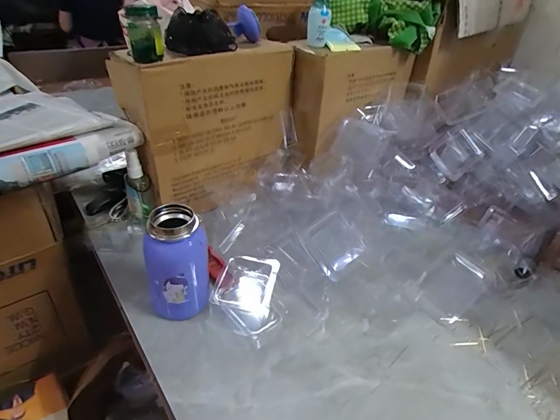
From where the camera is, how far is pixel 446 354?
0.454 metres

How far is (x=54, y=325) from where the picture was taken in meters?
0.694

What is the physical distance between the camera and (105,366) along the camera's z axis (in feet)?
2.208

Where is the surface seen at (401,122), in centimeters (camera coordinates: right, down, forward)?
(25.0, -18.1, 73.6)

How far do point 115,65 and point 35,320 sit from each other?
0.472 meters

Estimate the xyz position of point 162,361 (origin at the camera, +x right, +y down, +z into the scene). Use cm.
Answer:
(-13.9, 17.8, 42.0)

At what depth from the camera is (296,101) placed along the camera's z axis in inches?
27.49

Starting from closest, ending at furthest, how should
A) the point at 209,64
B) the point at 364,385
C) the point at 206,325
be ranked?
the point at 364,385 < the point at 206,325 < the point at 209,64

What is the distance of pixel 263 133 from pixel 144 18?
0.922ft

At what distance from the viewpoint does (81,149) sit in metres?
0.503

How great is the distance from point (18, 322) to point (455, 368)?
2.276 ft

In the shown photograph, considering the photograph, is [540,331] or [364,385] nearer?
[364,385]

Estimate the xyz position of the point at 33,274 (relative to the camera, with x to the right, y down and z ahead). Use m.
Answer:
(-0.413, 0.107, 0.593)

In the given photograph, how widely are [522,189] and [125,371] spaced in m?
0.828

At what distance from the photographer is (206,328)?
462mm

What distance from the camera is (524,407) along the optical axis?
0.405 m

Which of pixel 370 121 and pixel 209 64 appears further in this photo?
pixel 370 121

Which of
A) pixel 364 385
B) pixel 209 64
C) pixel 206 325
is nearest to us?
pixel 364 385

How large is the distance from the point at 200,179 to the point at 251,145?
12.0cm

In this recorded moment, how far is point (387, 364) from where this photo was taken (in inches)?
17.32

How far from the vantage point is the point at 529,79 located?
729 mm

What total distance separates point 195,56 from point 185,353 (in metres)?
0.410
